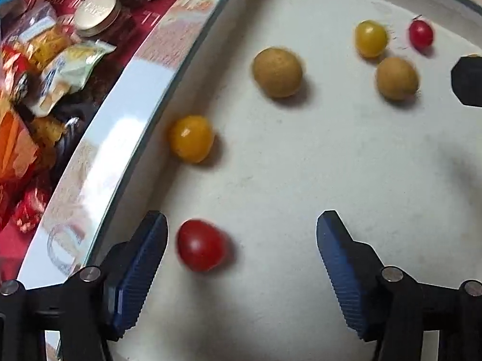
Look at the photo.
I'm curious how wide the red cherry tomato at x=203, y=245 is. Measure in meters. approximately 0.023 meters
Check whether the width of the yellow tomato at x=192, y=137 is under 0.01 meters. nope
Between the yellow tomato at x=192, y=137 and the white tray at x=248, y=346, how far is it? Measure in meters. approximately 0.105 meters
